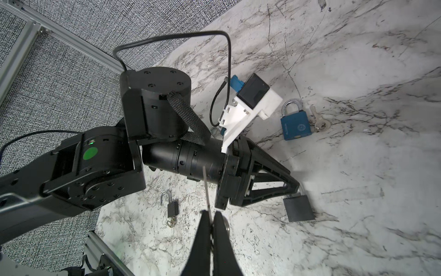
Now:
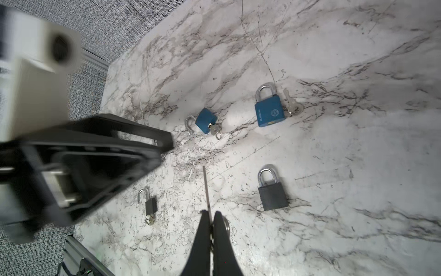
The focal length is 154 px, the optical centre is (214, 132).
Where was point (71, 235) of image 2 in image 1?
[92, 231]
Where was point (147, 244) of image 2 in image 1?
[167, 246]
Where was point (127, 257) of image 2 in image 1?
[146, 257]
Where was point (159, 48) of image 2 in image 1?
[187, 62]
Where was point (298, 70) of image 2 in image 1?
[325, 88]
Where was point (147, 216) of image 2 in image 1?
[169, 218]
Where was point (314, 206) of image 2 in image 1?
[342, 221]
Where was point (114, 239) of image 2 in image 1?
[135, 238]
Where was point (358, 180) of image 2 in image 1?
[390, 199]
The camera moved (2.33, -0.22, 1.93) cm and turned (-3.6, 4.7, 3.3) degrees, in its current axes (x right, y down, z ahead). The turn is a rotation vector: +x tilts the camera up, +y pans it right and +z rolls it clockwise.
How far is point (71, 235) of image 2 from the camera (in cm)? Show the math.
In image 1: (92, 231)
Lens distortion: small, but non-square pixels can throw off triangulation
Depth ~ 62.0 cm
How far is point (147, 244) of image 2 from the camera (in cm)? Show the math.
In image 1: (167, 246)
Lens distortion: small, but non-square pixels can throw off triangulation
Depth ~ 33.7 cm
